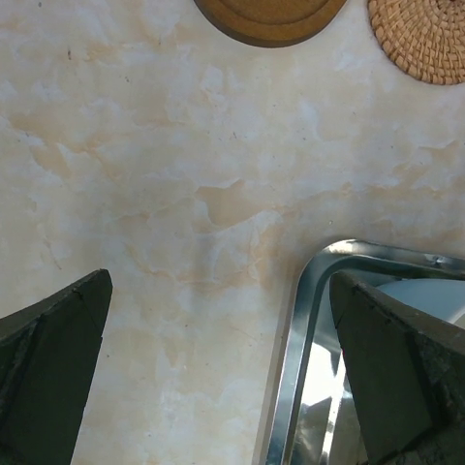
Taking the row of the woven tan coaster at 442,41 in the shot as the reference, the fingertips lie below it.
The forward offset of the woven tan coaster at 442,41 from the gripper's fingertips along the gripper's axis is 0.172 metres.
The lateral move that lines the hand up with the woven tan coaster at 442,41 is 0.143 metres to the right.
